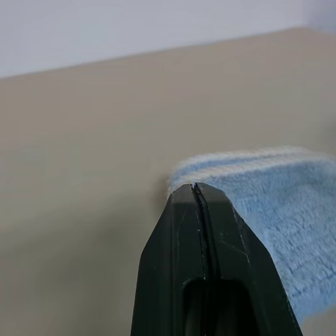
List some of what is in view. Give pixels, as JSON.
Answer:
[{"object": "towel", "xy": [295, 224]}]

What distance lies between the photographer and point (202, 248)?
0.205 feet

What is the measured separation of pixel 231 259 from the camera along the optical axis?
0.06m

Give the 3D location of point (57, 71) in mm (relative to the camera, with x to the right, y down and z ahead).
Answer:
(-167, -146, 416)

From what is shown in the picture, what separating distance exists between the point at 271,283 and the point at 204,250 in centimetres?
1.6

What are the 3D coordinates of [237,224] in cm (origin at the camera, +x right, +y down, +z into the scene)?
(1.8, 1.5, 7.0)

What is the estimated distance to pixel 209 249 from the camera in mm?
62

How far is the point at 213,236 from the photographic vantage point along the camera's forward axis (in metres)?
0.07

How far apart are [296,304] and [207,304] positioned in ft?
0.33

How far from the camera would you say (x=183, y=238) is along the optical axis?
0.07m

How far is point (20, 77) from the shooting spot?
0.40m

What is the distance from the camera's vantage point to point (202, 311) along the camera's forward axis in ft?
0.20

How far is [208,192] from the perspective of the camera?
0.275 feet
